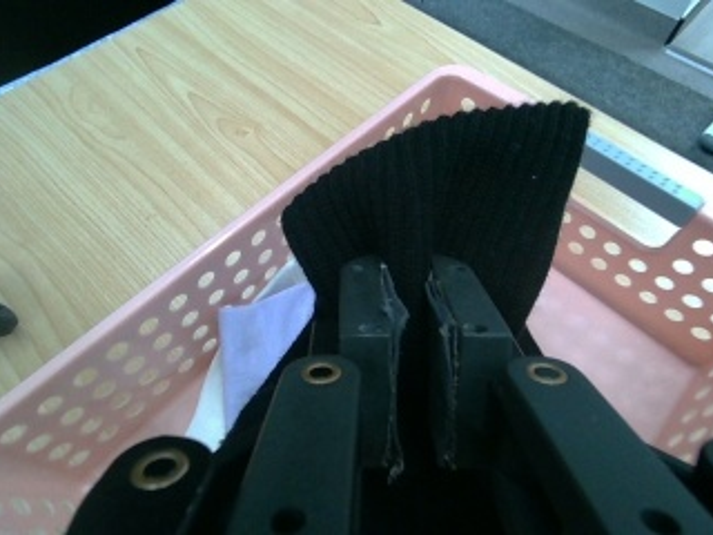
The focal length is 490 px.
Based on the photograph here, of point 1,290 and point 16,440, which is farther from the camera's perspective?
point 1,290

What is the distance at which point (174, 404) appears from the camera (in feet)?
0.817

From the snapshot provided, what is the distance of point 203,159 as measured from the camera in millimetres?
335

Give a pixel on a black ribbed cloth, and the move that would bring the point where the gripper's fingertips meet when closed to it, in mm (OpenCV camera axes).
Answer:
(446, 190), offset (12, -25, 2)

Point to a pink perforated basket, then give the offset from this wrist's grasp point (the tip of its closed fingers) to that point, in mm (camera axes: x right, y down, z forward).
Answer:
[669,335], offset (161, 31, 149)

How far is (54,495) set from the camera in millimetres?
207

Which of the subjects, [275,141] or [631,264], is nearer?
[631,264]

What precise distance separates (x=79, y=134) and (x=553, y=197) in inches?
13.74

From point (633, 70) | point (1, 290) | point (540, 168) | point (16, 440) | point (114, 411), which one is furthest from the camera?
point (633, 70)

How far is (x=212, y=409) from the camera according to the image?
0.242 metres

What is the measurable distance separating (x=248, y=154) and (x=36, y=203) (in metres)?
0.141

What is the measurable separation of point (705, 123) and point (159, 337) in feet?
4.859

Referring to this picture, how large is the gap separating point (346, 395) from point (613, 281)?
25.0 cm

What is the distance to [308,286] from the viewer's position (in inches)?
10.33

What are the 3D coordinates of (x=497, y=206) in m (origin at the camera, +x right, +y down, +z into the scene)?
(0.033, -0.014, 0.114)

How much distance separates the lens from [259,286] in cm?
24.6

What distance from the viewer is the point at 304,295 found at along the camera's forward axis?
10.20 inches

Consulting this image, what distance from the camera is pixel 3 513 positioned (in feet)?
0.564

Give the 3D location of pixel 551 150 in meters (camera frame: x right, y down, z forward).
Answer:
(0.045, -0.027, 0.110)
